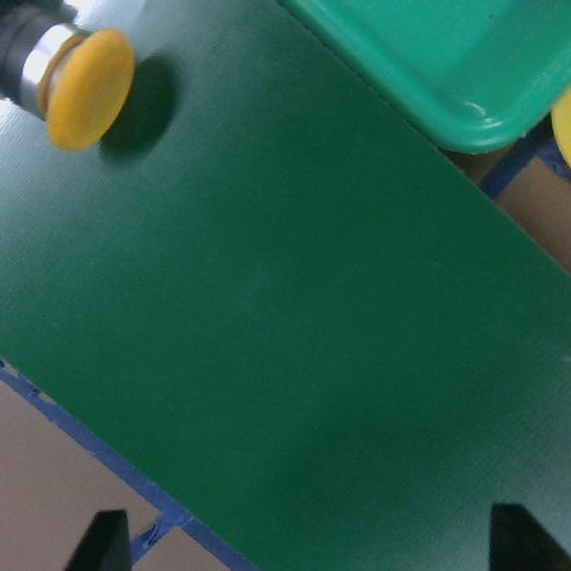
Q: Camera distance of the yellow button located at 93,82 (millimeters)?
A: About 165 mm from the camera.
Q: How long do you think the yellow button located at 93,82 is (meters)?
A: I'd guess 0.036 m.
